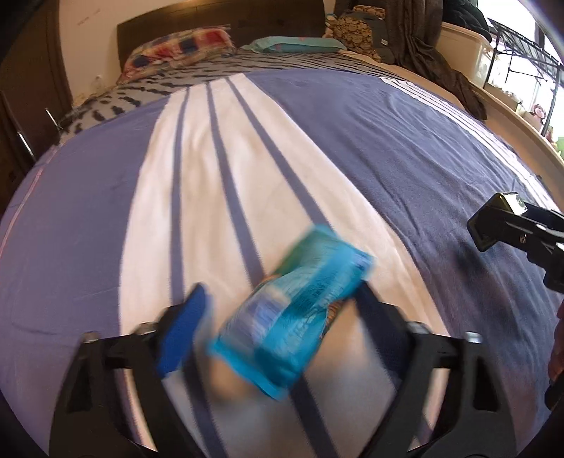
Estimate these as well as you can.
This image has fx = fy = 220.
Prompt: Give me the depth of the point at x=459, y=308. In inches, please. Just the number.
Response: 4.1

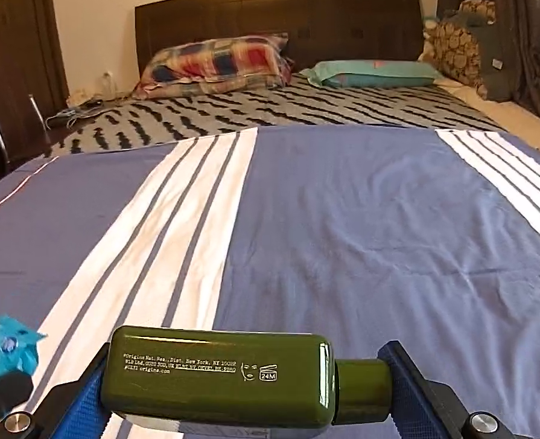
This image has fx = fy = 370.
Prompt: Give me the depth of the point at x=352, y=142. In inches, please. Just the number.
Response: 30.7

